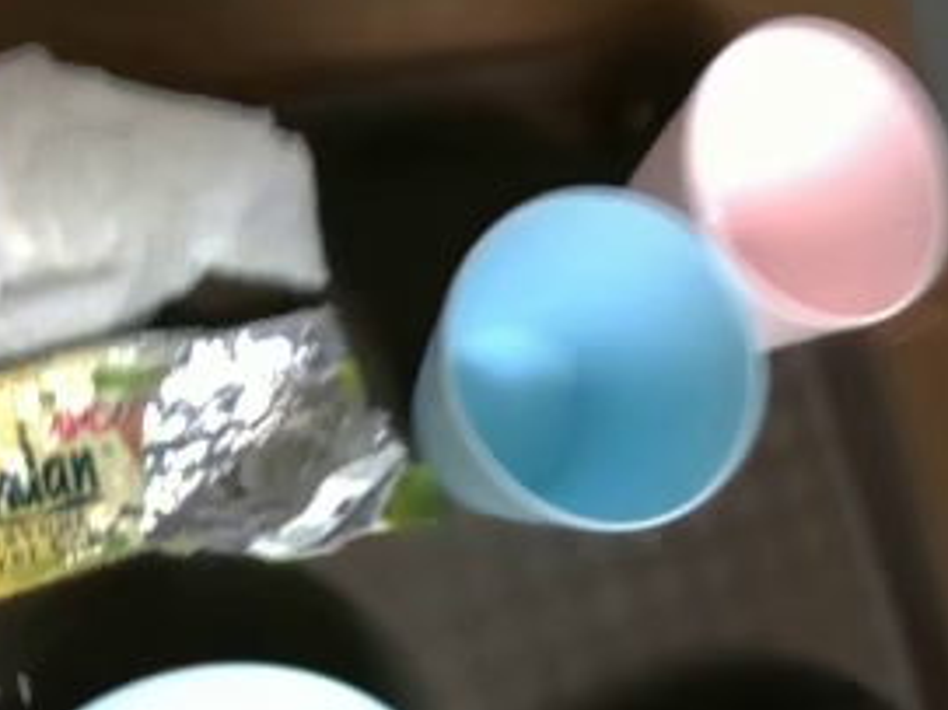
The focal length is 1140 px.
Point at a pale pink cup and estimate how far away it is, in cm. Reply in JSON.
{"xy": [799, 159], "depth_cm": 30.5}
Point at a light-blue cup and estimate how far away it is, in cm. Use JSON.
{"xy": [589, 393], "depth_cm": 32.2}
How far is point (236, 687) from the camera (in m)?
0.26
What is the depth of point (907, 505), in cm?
37.9
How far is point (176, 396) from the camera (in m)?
0.28
